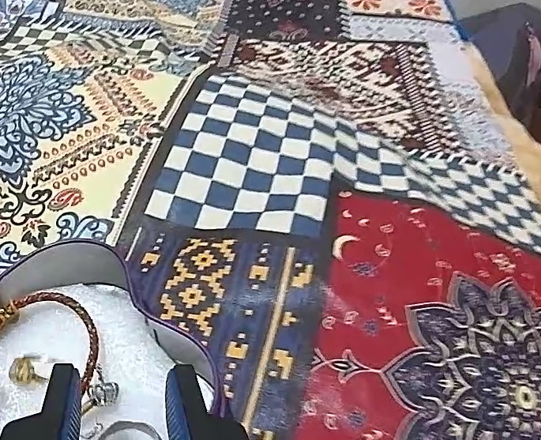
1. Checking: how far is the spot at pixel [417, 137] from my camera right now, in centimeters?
Roughly 36.8 cm.
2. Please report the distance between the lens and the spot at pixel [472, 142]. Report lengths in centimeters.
36.7 cm.
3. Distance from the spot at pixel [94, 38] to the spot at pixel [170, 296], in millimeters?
It's about 339 mm.
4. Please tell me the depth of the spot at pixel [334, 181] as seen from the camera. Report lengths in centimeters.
It's about 25.3 cm away.
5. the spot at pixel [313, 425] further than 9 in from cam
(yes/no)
no
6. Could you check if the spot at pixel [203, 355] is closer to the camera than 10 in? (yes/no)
yes
